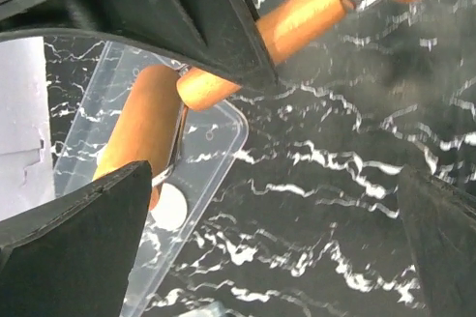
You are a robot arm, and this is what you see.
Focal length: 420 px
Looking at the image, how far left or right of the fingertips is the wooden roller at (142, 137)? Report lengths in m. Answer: left 0.064m
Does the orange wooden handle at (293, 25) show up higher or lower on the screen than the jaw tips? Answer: higher
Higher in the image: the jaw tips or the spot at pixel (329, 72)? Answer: the spot at pixel (329, 72)
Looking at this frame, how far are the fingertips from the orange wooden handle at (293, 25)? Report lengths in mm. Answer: 75mm
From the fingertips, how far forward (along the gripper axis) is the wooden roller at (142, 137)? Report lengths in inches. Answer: 1.7in
